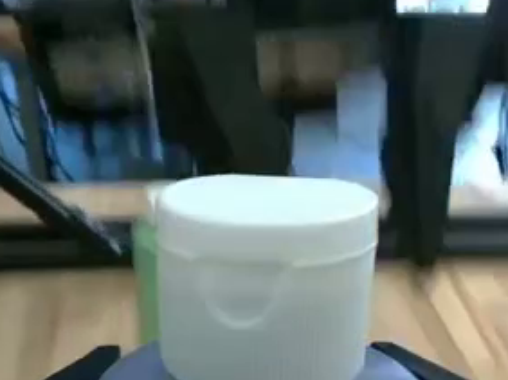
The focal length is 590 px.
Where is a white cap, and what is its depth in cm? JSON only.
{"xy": [267, 240], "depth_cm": 6.0}
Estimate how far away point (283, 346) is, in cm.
6.5
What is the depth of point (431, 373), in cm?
9.0
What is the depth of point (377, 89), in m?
0.19
